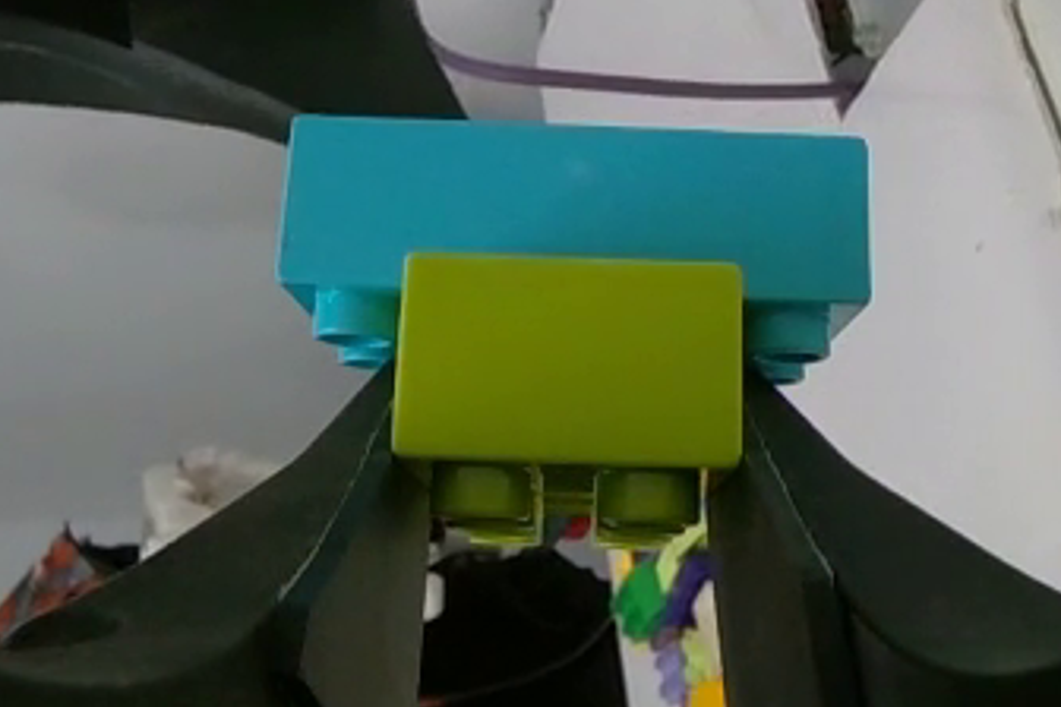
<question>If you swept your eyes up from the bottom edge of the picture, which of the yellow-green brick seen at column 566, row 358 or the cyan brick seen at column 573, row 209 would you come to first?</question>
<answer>the yellow-green brick</answer>
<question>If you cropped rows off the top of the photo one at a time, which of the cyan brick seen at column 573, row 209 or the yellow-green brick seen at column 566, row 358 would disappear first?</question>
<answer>the cyan brick</answer>
